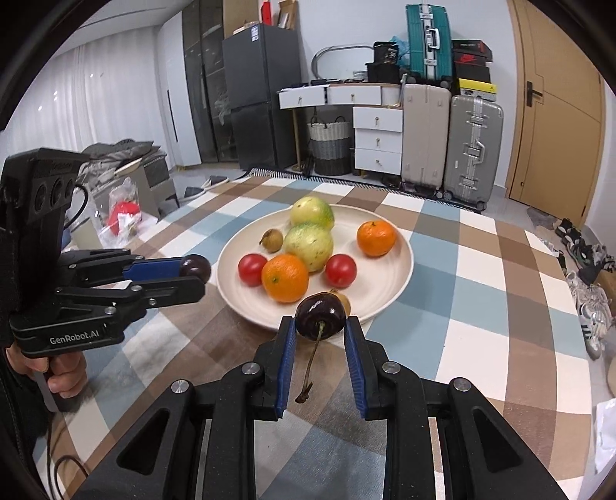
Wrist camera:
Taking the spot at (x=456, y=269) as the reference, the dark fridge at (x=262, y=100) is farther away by 159.6 cm.
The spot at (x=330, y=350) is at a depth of 18.3 cm.
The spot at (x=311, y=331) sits 12.8 cm from the camera.
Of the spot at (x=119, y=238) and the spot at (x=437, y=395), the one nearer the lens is the spot at (x=437, y=395).
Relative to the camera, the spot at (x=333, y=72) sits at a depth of 195.3 cm.
